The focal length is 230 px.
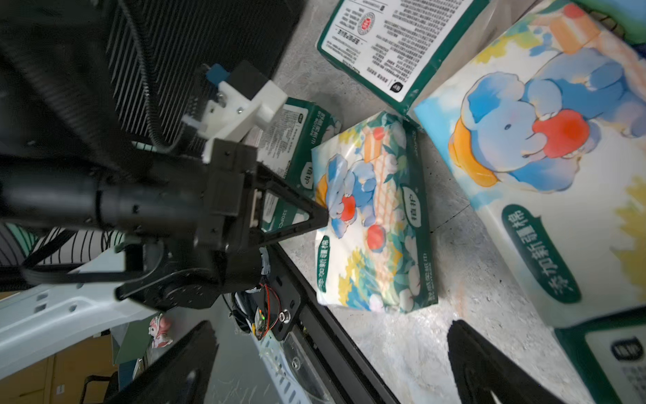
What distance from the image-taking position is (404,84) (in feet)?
0.573

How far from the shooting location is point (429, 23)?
0.167 m

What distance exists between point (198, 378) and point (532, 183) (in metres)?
0.174

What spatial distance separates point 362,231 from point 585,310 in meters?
0.121

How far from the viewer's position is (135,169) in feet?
0.487

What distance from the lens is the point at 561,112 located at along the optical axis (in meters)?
0.117

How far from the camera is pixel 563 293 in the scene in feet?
0.357

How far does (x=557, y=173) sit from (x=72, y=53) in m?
0.234

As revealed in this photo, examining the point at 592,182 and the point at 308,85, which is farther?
the point at 308,85

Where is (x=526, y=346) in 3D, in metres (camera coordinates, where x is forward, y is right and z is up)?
(0.154, 0.135, -0.090)

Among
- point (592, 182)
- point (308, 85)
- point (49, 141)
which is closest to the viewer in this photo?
point (592, 182)

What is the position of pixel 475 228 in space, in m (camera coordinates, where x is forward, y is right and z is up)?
(0.182, 0.119, -0.019)

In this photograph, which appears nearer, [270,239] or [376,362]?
[270,239]

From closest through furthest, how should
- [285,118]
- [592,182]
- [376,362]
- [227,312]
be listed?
[592,182], [376,362], [285,118], [227,312]

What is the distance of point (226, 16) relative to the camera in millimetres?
303

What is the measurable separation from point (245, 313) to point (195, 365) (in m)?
0.275

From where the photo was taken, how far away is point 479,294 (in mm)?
174

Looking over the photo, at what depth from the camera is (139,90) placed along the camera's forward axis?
299 mm

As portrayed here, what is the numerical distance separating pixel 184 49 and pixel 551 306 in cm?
41.2

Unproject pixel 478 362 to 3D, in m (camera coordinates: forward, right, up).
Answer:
(0.076, 0.051, -0.049)

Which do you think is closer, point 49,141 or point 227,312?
point 49,141

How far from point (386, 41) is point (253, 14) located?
0.225 m

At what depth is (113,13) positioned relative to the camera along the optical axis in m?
0.250
